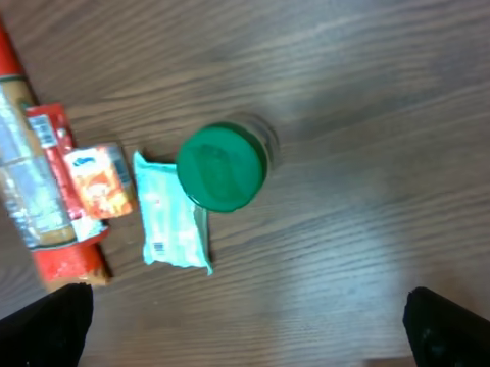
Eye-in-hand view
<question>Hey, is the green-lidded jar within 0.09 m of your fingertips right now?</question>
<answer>nope</answer>
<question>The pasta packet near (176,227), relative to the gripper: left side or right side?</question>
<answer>left</answer>
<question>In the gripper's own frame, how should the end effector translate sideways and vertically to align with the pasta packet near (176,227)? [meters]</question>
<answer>left by 0.076 m, down by 0.111 m</answer>
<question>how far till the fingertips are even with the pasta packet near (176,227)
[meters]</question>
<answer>roughly 0.215 m</answer>
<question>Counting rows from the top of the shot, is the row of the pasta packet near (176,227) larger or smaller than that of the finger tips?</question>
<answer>smaller</answer>
